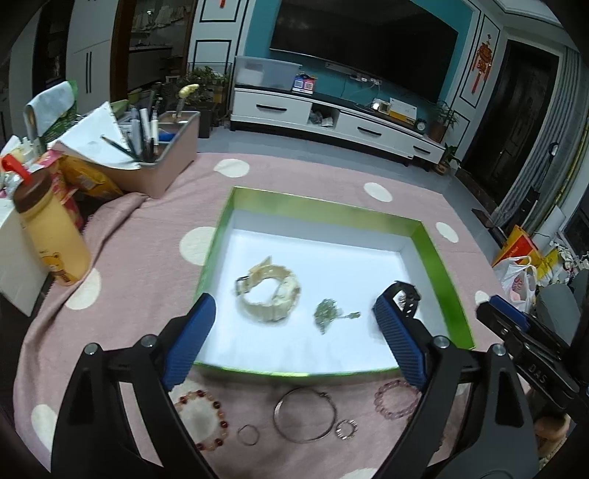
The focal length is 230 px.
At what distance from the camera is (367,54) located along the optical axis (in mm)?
1411

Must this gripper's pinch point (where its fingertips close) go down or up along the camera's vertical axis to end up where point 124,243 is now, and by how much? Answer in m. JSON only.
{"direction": "up", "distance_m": 0.022}

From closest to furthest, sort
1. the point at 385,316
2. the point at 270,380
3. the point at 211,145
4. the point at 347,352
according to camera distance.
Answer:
the point at 385,316 < the point at 270,380 < the point at 347,352 < the point at 211,145

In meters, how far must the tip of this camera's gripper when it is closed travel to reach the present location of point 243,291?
0.109

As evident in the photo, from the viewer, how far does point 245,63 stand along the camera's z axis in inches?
50.24

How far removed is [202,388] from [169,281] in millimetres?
128

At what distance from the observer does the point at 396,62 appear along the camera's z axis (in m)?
1.441

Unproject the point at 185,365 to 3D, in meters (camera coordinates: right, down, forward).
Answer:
(-0.043, 0.052, 0.071)

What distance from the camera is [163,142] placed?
0.311 metres

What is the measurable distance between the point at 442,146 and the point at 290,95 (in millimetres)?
1582

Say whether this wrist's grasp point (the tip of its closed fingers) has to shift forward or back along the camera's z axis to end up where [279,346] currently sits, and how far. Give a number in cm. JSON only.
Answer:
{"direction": "forward", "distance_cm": 8.0}

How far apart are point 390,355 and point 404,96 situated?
2.303 metres

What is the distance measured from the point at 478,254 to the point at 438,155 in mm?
1977

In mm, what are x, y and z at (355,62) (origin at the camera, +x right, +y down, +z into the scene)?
(523, -1459, 1479)

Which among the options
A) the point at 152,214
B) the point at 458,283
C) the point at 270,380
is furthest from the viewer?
the point at 458,283

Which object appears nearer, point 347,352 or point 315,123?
point 347,352

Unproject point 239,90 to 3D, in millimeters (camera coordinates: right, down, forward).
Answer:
(-410, -1060, 1395)

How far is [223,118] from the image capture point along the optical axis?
5.435 ft

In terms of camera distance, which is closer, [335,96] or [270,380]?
[270,380]

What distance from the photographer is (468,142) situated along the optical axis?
6.587 feet

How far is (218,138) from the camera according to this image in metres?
1.521

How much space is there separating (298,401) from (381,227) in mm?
249

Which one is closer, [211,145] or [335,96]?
[211,145]

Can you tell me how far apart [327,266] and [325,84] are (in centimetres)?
195.4

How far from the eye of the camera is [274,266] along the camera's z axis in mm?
257

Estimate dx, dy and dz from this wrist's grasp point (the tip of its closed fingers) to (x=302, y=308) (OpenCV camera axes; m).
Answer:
(0.010, 0.050, 0.118)

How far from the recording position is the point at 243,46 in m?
1.359
